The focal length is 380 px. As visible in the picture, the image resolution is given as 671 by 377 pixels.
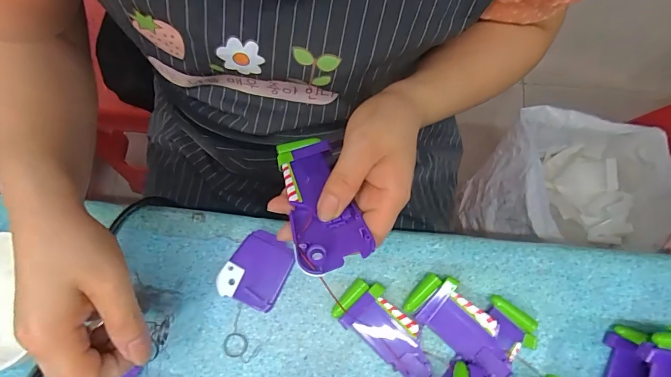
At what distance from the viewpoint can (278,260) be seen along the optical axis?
0.314m

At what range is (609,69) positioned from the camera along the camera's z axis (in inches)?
64.90

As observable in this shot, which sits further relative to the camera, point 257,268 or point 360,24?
point 257,268

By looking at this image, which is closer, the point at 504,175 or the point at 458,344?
the point at 458,344

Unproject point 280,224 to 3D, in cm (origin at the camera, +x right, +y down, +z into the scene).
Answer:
(-4.9, 3.2, 32.9)

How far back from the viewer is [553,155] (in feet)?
2.515

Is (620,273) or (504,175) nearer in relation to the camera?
(620,273)

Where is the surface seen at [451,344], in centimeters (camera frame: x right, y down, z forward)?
(9.1, 12.4, 29.5)

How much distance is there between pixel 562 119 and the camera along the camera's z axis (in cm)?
73.0

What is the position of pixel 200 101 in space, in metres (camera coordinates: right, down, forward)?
(-0.135, -0.085, 0.373)

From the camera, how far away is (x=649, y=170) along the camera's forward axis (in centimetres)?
75.1

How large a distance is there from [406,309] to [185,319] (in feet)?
0.599

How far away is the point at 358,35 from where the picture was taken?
0.905 ft

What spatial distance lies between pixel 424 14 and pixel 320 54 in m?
0.077

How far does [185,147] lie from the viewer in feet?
1.477

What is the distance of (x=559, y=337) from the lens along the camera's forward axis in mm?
302

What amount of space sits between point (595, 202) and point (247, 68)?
28.64 inches

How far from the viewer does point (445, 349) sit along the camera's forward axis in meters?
0.298

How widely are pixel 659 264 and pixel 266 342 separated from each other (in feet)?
1.089

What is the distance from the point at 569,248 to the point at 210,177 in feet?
1.234

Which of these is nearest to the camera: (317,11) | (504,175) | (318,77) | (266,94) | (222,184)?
(317,11)

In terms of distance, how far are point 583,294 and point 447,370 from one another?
5.12 inches

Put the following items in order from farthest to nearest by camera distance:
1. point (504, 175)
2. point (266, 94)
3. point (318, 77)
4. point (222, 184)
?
1. point (504, 175)
2. point (222, 184)
3. point (266, 94)
4. point (318, 77)
